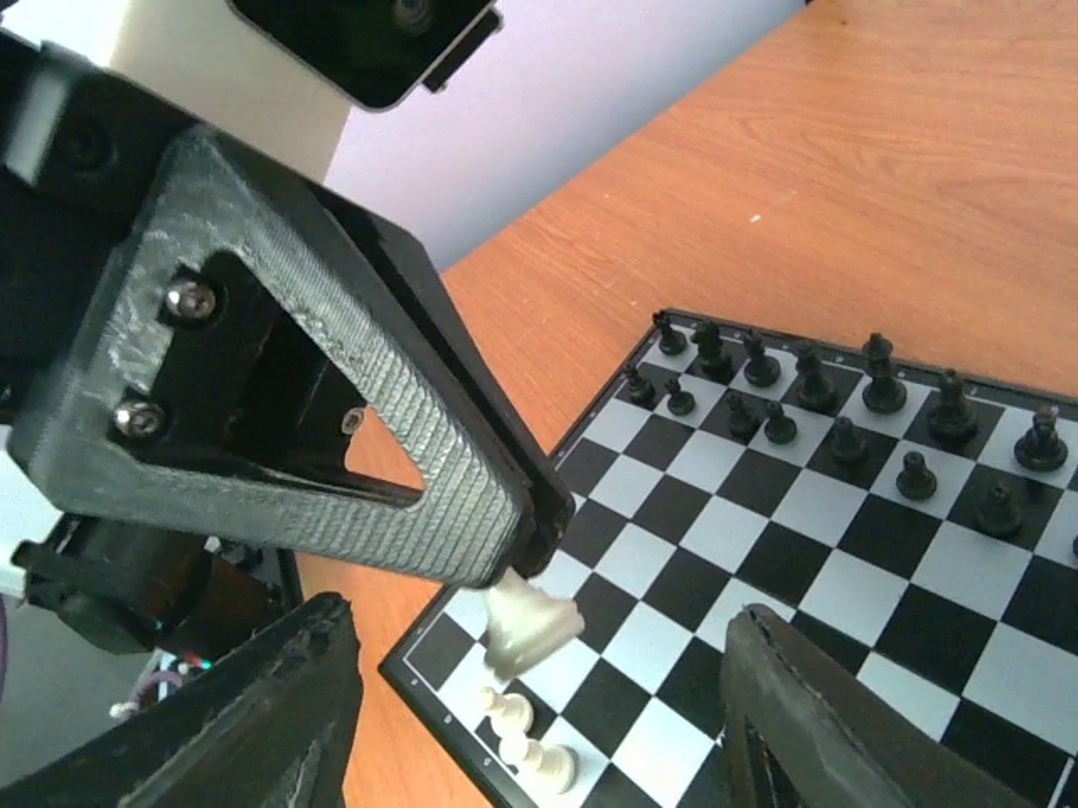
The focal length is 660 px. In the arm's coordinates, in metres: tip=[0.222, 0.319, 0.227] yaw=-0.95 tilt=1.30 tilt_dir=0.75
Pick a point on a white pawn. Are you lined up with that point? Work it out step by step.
White pawn: pixel (548, 765)
Going straight down, the gripper lands at: (548, 625)
Offset right in the image ≈ -0.090 m
Offset up in the image ≈ 0.040 m (measured in the arm's xy plane; from this camera angle, the point appears below the landing spot)
Image right, in the arm's axes = (cos(yaw), sin(yaw)) = (cos(-0.95), sin(-0.95)) = (0.582, -0.813)
Image up, in the arm's axes = (-sin(yaw), cos(yaw)) = (0.813, 0.582)
Move = offset right * image right + offset up * image up = -0.090 * (0.582, -0.813) + 0.040 * (0.813, 0.582) = (-0.020, 0.096) m
Goal = tip + move = (0.222, 0.319) + (-0.020, 0.096) = (0.202, 0.415) m
Length of the move = sqrt((-0.020)^2 + 0.096^2) = 0.098 m
Lined up (within 0.02 m)? 0.098 >= 0.02, so no
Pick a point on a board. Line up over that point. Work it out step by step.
Board: pixel (701, 522)
Going straight down, the gripper lands at: (548, 625)
Offset right in the image ≈ -0.011 m (measured in the arm's xy plane; from this camera angle, the point appears right of the landing spot)
Offset up in the image ≈ 0.142 m
Image right, in the arm's axes = (cos(yaw), sin(yaw)) = (cos(-0.95), sin(-0.95)) = (0.582, -0.813)
Image up, in the arm's axes = (-sin(yaw), cos(yaw)) = (0.813, 0.582)
Move = offset right * image right + offset up * image up = -0.011 * (0.582, -0.813) + 0.142 * (0.813, 0.582) = (0.109, 0.092) m
Goal = tip + move = (0.222, 0.319) + (0.109, 0.092) = (0.331, 0.411) m
Length of the move = sqrt(0.109^2 + 0.092^2) = 0.143 m
Already lined up (within 0.02 m)? 0.143 >= 0.02, so no
